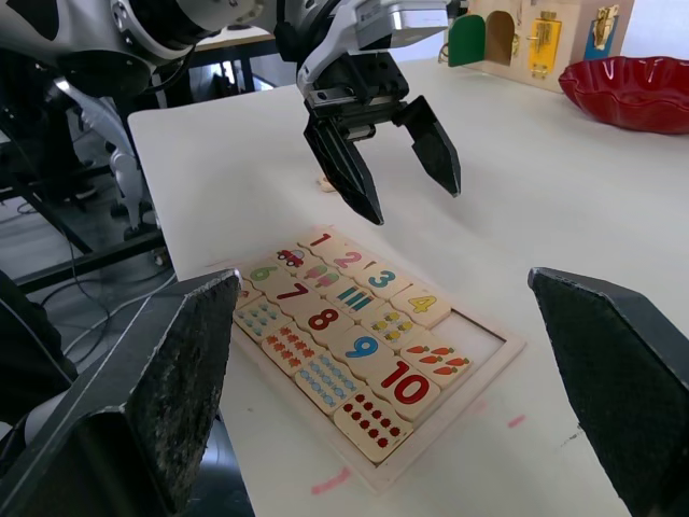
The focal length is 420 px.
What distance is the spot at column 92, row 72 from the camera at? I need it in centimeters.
Looks like 31.5 cm.
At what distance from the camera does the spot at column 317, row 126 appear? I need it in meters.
0.273 m, roughly.
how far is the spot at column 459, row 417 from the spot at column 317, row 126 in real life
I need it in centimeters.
19.4 cm
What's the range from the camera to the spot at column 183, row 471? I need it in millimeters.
I'd say 71 mm.
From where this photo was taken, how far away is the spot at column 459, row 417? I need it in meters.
0.220 m or so.
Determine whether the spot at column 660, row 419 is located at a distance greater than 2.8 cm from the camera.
yep
